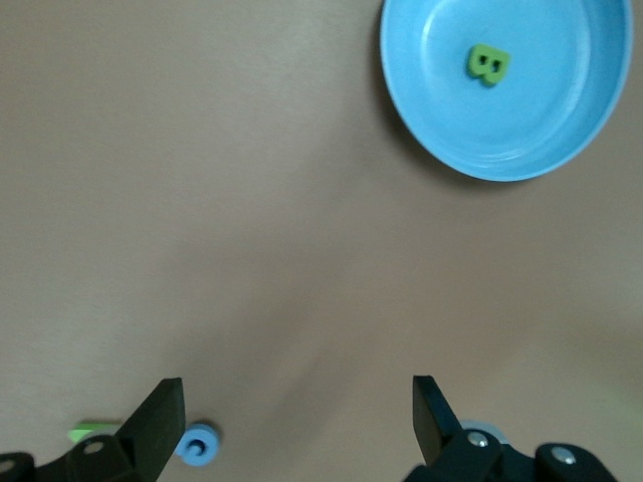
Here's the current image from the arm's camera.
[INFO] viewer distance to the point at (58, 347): 0.285 m
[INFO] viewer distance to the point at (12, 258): 0.271 m
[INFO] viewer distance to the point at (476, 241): 0.325 m
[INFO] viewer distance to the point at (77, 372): 0.289 m
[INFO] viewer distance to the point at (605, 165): 0.334 m
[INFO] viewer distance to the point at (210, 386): 0.307 m
